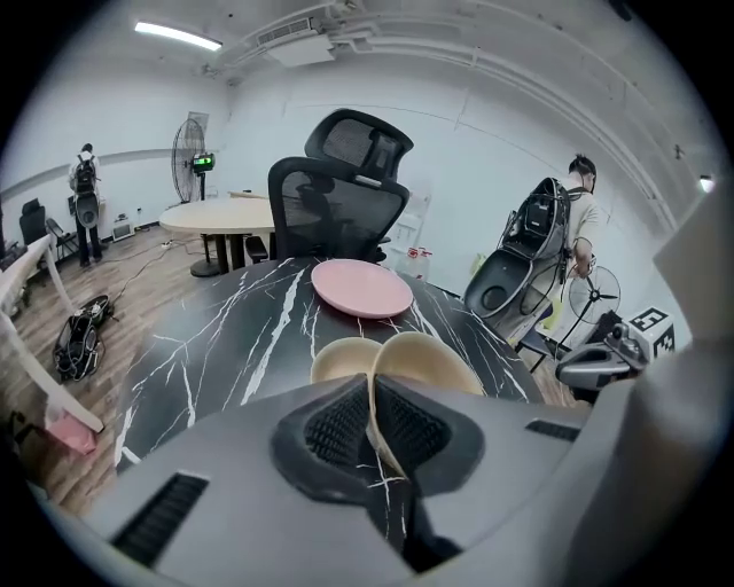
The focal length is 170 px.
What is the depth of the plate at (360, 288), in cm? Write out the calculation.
True span ~ 23.6 cm
Edges: (312, 276), (411, 302)
Apparent span = sqrt((411 - 312)**2 + (302 - 276)**2) = 102 px
Distance = focal length * true span / apparent span = 170 * 23.6 / 102 = 39.3 cm
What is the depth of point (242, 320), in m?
0.260
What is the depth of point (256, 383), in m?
0.185
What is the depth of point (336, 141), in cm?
38.3
